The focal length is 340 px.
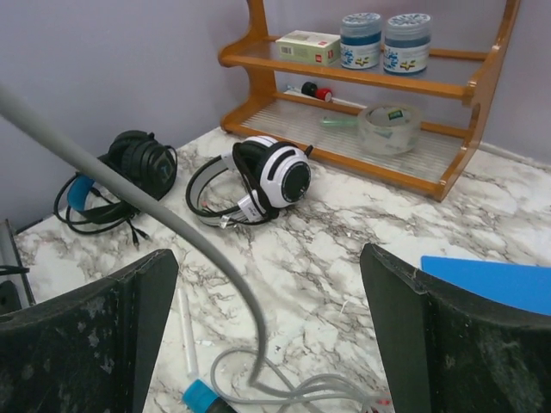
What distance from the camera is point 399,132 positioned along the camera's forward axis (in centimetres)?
57.6

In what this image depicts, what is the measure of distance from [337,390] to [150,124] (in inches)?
25.94

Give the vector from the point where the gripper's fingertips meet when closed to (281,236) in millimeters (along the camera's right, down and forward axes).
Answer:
(10, 22, 369)

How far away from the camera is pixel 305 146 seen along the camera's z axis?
0.65m

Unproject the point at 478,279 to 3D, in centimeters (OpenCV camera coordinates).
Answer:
(24.4, 8.6, 40.7)

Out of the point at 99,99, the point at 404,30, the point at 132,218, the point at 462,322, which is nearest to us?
the point at 462,322

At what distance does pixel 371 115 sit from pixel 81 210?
1.791ft

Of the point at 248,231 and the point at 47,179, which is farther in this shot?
the point at 47,179

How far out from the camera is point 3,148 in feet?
1.98

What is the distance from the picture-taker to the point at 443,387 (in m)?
0.07

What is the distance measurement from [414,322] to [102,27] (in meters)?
0.74

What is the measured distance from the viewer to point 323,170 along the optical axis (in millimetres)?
621

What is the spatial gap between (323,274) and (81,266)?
15.18 inches

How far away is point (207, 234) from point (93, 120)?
0.36 meters

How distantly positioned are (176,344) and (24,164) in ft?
1.62

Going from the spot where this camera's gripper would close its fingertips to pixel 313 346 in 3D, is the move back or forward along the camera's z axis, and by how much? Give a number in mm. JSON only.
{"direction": "forward", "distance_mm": 233}

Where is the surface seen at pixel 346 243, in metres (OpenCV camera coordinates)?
(0.098, 0.050, 0.486)

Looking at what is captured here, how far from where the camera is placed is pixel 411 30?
0.47 m

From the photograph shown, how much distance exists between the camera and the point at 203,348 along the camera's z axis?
1.318 feet

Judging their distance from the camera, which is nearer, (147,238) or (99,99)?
(147,238)

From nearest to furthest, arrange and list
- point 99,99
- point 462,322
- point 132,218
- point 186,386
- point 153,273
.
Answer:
point 462,322, point 153,273, point 186,386, point 132,218, point 99,99

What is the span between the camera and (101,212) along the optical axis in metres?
0.56

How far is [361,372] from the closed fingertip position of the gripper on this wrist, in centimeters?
27.2

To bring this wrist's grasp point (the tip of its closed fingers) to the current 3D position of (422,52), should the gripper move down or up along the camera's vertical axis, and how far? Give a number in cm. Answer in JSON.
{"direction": "up", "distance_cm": 24.7}

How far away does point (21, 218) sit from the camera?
0.68 m

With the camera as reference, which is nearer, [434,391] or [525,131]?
[434,391]

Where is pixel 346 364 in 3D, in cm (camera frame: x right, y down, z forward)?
(7.4, 16.8, 36.2)
